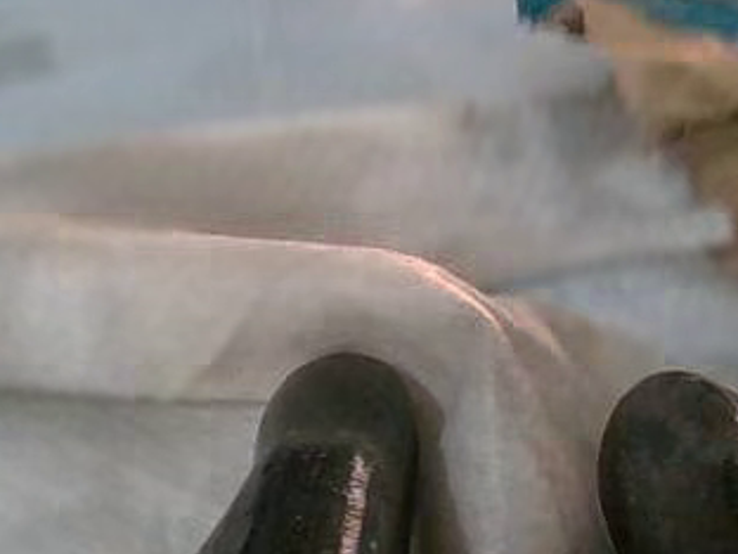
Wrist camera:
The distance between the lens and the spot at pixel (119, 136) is 169 millimetres.
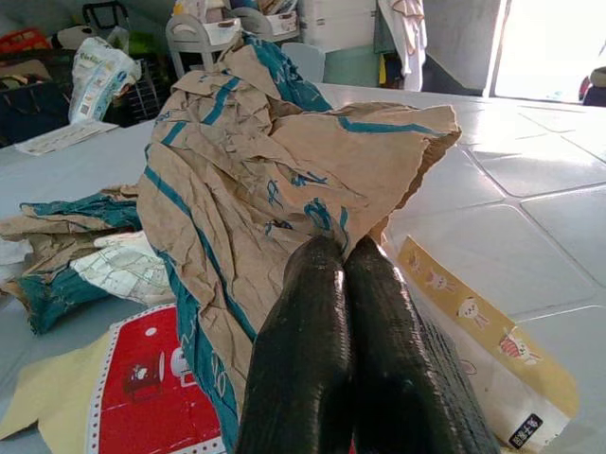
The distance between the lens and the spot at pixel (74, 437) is 150 millimetres.
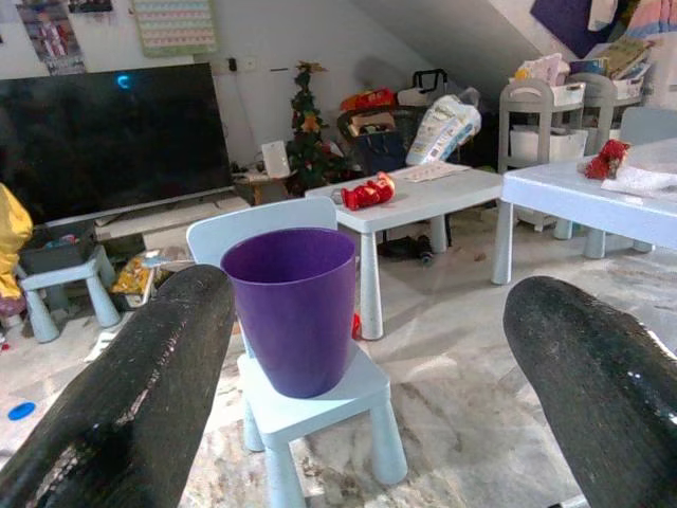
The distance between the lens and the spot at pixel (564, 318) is 80 millimetres.
